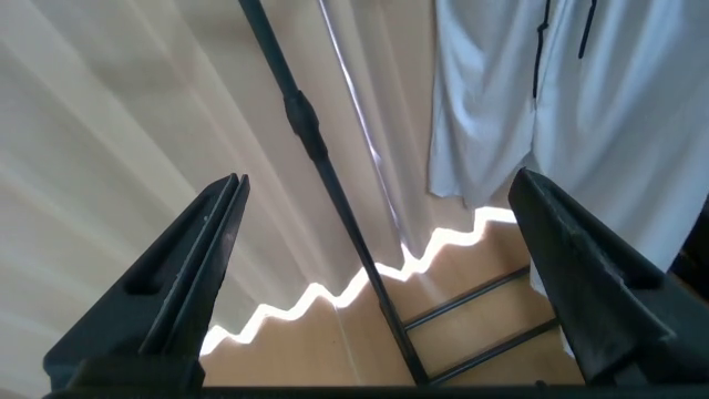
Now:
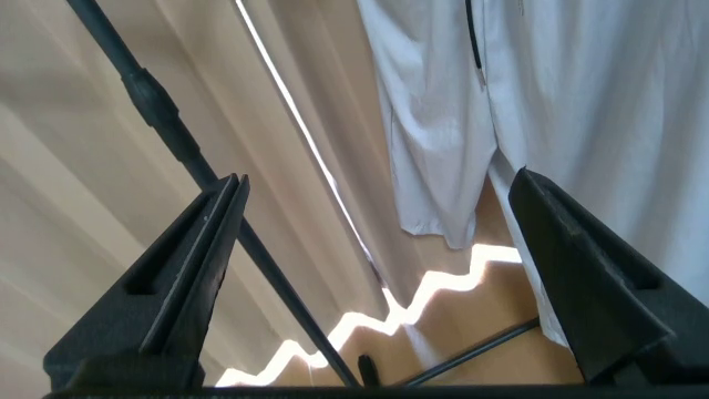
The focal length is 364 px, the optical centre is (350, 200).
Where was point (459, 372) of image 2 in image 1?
[463, 309]
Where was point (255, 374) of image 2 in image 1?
[286, 309]
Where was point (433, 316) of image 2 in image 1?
[441, 266]
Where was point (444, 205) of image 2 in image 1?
[473, 181]
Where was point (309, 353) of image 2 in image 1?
[334, 293]
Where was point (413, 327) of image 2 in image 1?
[424, 275]
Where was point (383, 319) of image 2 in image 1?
[399, 268]
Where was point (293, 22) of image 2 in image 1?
[370, 20]
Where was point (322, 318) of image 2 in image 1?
[347, 266]
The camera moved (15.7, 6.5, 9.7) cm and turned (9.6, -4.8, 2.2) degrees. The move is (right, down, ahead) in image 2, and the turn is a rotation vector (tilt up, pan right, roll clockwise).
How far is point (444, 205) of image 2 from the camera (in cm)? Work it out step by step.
Match in image 1: (473, 181)
Lens distortion: small
With the camera's turn undone = (473, 181) rotated by (-9.6, 4.8, -2.2) degrees = (509, 237)
Parallax in x = 509 - 444 = 65 px
Pixels from centre = 509 - 350 = 159 px
Depth = (focal length * move right - pixels from centre * move ahead) / parallax = (364 * 15.7 - 159 * 9.7) / 65 = (5714.8 - 1542.3) / 65 = 4172.5 / 65 = 64.2 cm
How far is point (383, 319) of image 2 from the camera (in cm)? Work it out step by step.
Match in image 1: (399, 268)
Lens distortion: small
With the camera's turn undone = (399, 268) rotated by (-9.6, 4.8, -2.2) degrees = (438, 333)
Parallax in x = 438 - 383 = 55 px
Pixels from centre = 438 - 350 = 88 px
Depth = (focal length * move right - pixels from centre * move ahead) / parallax = (364 * 15.7 - 88 * 9.7) / 55 = (5714.8 - 853.6) / 55 = 4861.2 / 55 = 88.4 cm
